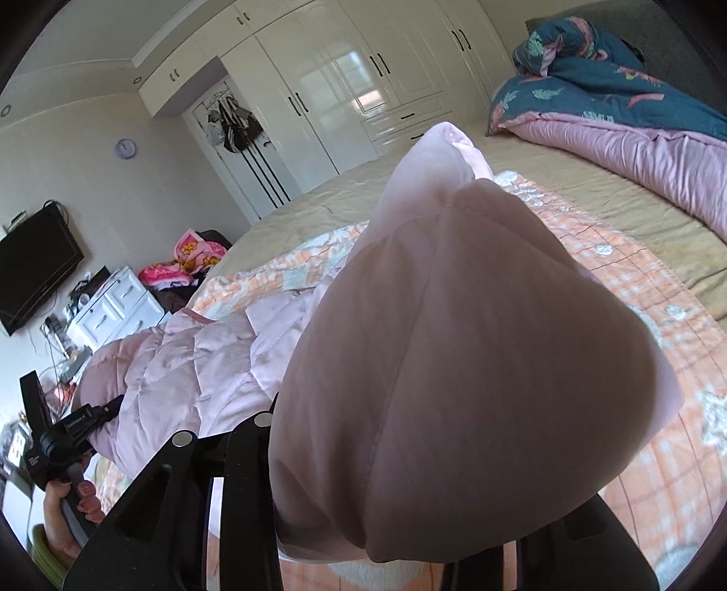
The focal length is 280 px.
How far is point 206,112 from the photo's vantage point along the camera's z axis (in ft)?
7.735

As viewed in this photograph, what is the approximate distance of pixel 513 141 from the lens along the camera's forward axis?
2.446 feet

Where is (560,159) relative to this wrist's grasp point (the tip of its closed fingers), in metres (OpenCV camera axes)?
(0.498, -0.384, 0.372)

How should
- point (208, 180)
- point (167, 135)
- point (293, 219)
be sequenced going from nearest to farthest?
point (293, 219), point (167, 135), point (208, 180)

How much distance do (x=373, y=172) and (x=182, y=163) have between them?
249.0 cm

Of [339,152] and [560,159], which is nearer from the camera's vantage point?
[560,159]

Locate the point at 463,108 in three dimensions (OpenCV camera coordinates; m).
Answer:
(0.905, -1.681, 1.934)

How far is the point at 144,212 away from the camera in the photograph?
1.771 metres

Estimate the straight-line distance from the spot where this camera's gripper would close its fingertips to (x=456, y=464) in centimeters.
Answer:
8.1

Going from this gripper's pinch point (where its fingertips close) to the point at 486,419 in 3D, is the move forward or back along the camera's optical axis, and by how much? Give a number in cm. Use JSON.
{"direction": "back", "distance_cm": 7.4}

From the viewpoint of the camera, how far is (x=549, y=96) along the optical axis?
512 millimetres

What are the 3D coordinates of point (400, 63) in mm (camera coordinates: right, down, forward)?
(336, -2001, 1736)

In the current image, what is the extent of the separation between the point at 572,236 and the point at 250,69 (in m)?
2.785

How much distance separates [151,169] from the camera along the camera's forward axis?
6.228 feet

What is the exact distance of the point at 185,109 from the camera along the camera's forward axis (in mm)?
2301

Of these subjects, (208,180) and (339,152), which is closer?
(339,152)

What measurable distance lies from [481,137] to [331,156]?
166.7 centimetres

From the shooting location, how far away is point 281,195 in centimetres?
305.7

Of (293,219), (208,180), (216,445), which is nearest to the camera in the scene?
(216,445)

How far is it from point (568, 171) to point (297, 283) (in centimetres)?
64.7

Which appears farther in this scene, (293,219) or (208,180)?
(208,180)

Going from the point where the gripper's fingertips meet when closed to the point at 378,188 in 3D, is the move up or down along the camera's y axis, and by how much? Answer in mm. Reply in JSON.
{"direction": "up", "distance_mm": 407}

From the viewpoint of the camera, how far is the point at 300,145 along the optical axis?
2.228 metres

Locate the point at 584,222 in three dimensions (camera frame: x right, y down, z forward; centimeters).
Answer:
(32.2, -11.0, 29.7)

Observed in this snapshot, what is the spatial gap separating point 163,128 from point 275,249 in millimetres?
2820

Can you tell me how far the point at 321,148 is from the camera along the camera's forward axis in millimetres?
2250

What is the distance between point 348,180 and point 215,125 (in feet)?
8.058
